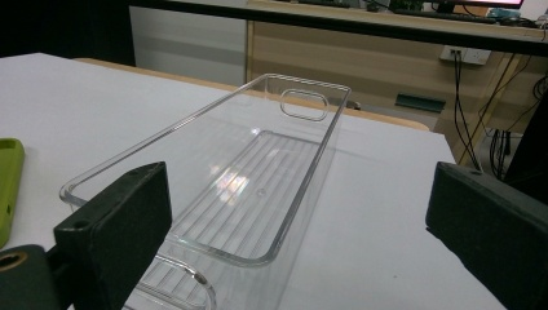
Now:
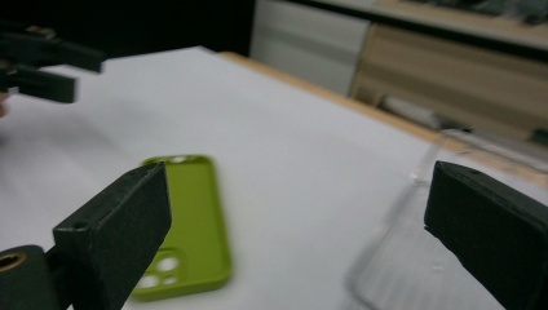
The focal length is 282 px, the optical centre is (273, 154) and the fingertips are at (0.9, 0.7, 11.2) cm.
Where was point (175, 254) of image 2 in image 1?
out of view
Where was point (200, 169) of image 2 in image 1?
[8, 152]
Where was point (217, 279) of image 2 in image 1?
out of view
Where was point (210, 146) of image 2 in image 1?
[25, 130]
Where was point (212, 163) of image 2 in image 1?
[19, 145]
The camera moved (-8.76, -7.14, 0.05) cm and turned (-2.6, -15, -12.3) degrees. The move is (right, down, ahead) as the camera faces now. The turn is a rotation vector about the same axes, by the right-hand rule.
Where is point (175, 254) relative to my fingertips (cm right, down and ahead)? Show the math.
Match in image 1: out of view, so can't triangulate
Depth by eye ~ 21.8 cm
Right of the camera = (x - centre x) * depth / focal length = (175 - 273) * 21.8 / 282 = -7.6 cm
Down from the camera = (y - centre y) * depth / focal length = (254 - 154) * 21.8 / 282 = 7.7 cm
Offset = (right, down, depth) - fingertips = (-7.6, 7.7, 21.8) - (0.9, 0.7, 11.2) = (-8.5, 7.0, 10.6) cm
Would closing now pinch that exact spot? no
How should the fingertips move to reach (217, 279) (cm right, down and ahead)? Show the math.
Match in image 1: out of view, so can't triangulate
Depth by eye ~ 19.7 cm
Right of the camera = (x - centre x) * depth / focal length = (217 - 273) * 19.7 / 282 = -3.9 cm
Down from the camera = (y - centre y) * depth / focal length = (279 - 154) * 19.7 / 282 = 8.7 cm
Offset = (right, down, depth) - fingertips = (-3.9, 8.7, 19.7) - (0.9, 0.7, 11.2) = (-4.8, 8.0, 8.5) cm
Would closing now pinch that exact spot? no
